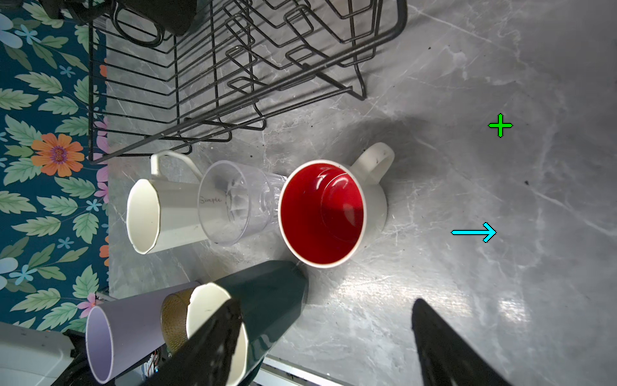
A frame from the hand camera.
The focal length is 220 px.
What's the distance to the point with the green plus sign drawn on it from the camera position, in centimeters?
~18.7 cm
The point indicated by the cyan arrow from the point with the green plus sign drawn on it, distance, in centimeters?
~8.7 cm
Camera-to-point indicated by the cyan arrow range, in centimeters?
~18.8 cm
